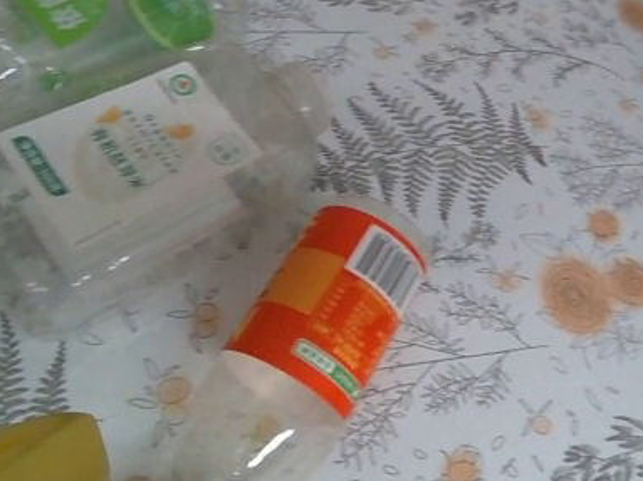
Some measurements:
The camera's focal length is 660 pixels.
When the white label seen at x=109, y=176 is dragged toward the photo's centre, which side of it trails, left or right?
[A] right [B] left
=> [B]
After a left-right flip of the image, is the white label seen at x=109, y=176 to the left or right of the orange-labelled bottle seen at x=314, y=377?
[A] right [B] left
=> [A]
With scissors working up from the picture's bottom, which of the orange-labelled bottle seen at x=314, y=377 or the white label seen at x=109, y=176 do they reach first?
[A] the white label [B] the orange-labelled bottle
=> [B]
